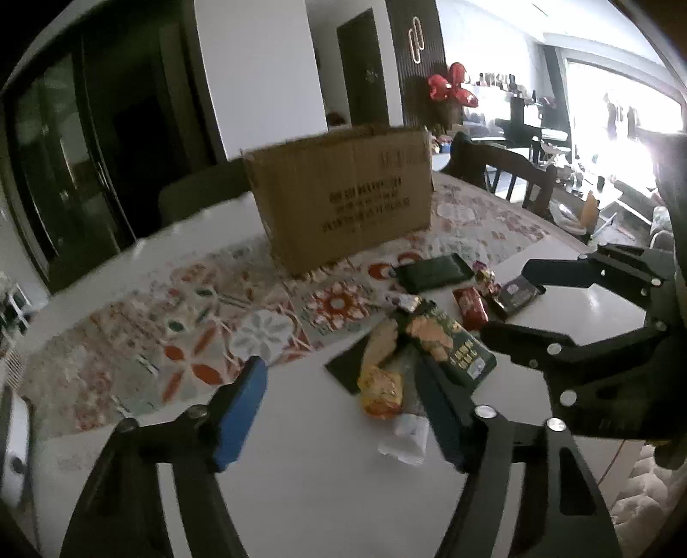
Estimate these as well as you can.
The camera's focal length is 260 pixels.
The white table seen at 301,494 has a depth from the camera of 14.5cm.
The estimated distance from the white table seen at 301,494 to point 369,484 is 4.9cm.
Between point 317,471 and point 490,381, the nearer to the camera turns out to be point 317,471.
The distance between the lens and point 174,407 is 20.8cm.
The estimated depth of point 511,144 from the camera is 252.6cm.
